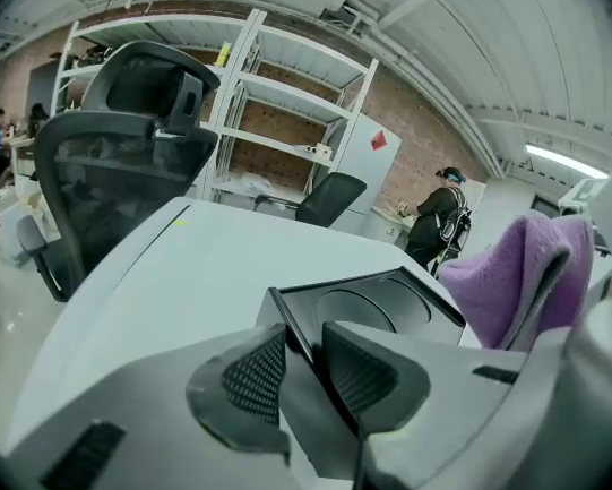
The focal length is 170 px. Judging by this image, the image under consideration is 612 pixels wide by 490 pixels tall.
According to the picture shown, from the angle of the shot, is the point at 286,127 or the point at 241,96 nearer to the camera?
the point at 241,96

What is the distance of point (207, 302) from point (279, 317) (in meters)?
0.123

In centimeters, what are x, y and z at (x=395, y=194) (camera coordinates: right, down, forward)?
(139.7, -79.2, 243.4)

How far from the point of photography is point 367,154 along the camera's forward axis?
1.416 m

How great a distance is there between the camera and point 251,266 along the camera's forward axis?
0.276 meters

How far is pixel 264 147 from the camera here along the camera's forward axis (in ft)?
5.718

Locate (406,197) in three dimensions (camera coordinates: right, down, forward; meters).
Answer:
(1.649, -0.773, 2.510)

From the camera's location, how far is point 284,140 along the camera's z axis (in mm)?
1742

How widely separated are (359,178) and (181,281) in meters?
1.650

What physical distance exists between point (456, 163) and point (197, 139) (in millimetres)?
3846

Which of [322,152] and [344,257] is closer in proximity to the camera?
[344,257]

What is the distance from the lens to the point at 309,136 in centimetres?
176.1

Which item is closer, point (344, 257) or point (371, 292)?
point (371, 292)

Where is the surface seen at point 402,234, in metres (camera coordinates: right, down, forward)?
(1.377, -0.141, 2.263)

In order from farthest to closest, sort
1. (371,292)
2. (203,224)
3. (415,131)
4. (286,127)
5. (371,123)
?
1. (415,131)
2. (286,127)
3. (371,123)
4. (203,224)
5. (371,292)

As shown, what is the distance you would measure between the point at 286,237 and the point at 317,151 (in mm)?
1191

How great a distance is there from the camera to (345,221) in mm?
1749

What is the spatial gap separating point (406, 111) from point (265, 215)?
266.5cm

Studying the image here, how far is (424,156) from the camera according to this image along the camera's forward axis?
219.0cm

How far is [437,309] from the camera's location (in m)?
0.177

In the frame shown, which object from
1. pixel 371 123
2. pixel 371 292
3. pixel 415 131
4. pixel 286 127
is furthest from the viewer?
pixel 415 131

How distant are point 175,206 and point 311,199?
3.145ft

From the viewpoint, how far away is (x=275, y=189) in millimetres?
1679
